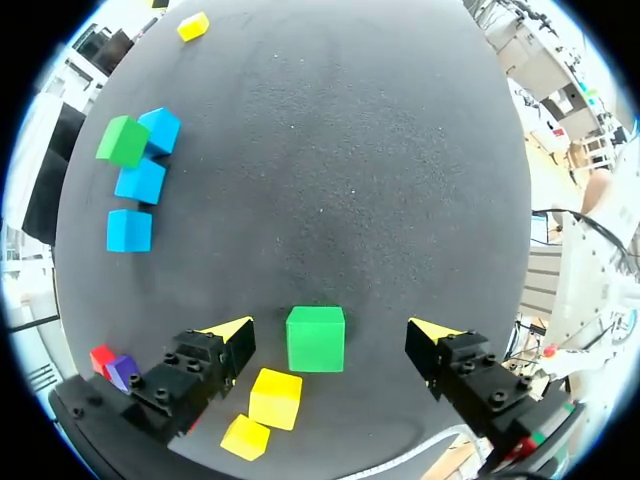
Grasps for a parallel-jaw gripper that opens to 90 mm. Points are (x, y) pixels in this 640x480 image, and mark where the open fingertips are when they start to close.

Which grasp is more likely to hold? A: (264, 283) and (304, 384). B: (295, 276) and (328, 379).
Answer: B

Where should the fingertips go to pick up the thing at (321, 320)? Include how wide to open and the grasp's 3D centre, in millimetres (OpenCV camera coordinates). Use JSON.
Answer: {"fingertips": [[275, 331], [358, 332]], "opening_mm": 51, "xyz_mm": [-8, 53, 120]}

